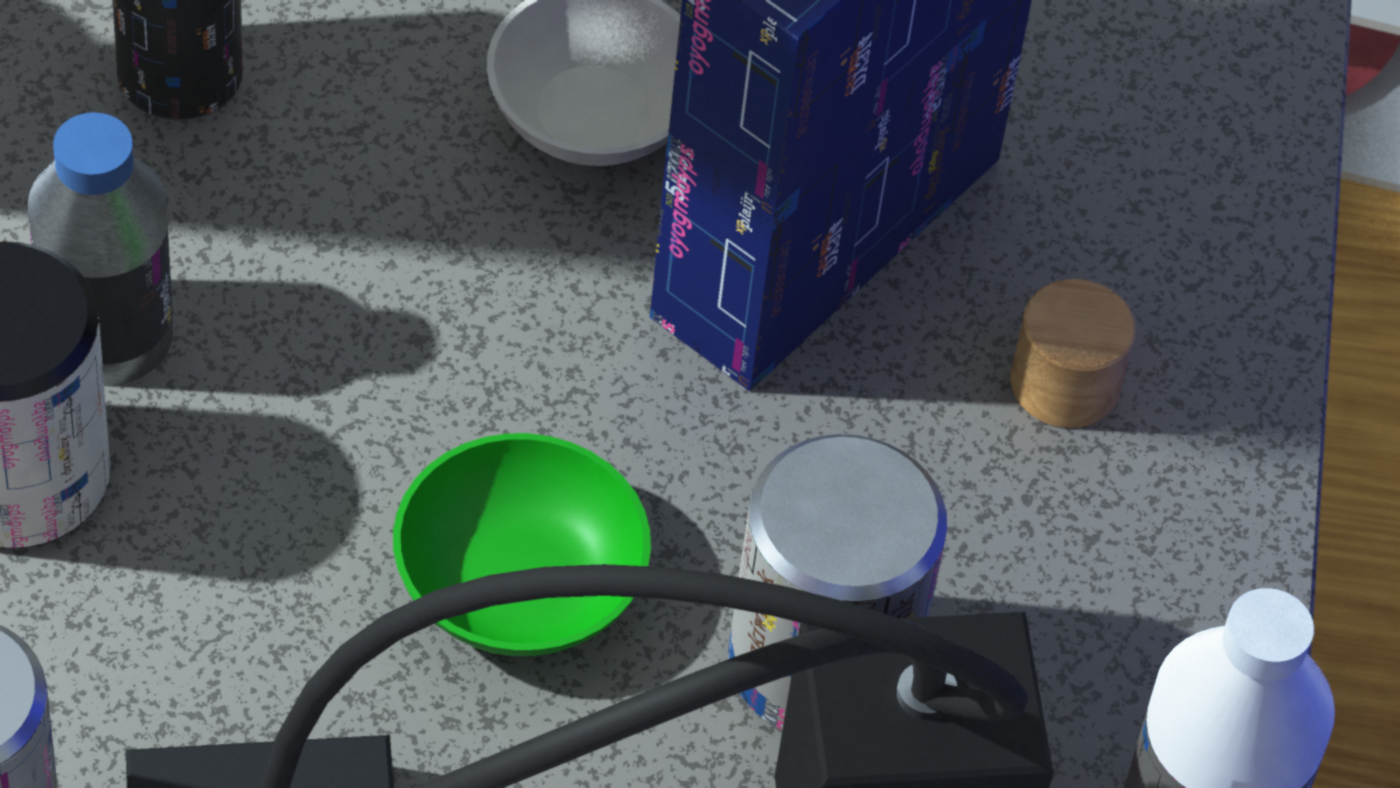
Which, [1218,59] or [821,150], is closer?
[821,150]

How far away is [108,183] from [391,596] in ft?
0.642

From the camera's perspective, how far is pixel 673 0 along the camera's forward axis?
188.0 centimetres

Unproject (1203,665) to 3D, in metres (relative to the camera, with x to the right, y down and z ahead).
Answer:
(0.178, 0.096, 1.531)

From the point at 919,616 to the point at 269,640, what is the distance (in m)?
0.257

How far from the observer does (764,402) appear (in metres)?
1.762

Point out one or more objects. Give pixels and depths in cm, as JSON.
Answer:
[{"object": "cylinder", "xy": [1072, 353], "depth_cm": 173.3}, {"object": "bowl", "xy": [587, 76], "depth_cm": 184.7}]

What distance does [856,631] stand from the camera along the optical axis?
4.595 feet

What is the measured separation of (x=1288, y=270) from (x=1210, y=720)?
34.2 cm

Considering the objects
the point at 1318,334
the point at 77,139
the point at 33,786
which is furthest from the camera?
the point at 1318,334

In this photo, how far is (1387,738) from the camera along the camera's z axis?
8.813 feet

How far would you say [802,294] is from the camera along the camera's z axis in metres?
1.744

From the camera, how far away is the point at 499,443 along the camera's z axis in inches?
67.23

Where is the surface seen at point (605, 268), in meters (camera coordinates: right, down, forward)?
(-0.039, -0.052, 1.795)

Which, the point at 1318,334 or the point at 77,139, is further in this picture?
the point at 1318,334

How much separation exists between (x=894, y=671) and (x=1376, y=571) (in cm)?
125.3

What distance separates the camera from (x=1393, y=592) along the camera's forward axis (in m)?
2.748

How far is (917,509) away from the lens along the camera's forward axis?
5.264 feet
